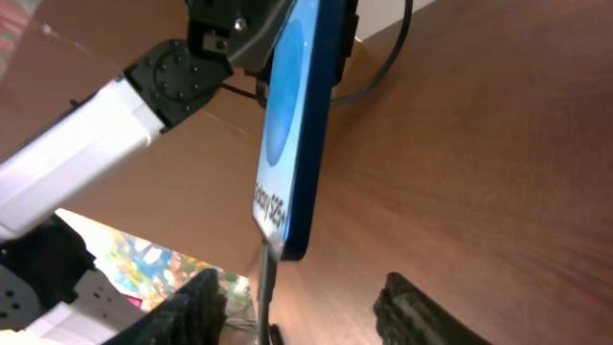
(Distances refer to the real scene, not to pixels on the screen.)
Please compute the straight-line distance between the spot at pixel (131,259) and the spot at pixel (497,59). Reply in plain English.
It comes to 249.5 cm.
what is distance of the spot at pixel (365,114) to the camera
Reply in plain English.
69.8 cm, roughly.
How far would I have to move to get from the spot at pixel (535,321) to the spot at pixel (598,34) in a straight line? Reply in plain English.
27.5 cm
Compute the depth of the spot at pixel (497,59) in camera coordinates. Reply in plain English.
The spot at pixel (497,59) sits about 40.2 cm away.
Please estimate how far the spot at pixel (355,158) lies from the spot at pixel (365,114). Reply in plain English.
The distance is about 11.9 cm.
camera to the spot at pixel (511,291) distance pls
Reply in plain English.
26.3 cm, roughly.
Camera-wise, the spot at pixel (598,34) or the spot at pixel (355,158), which is closer? Reply in plain English.
Looks like the spot at pixel (598,34).
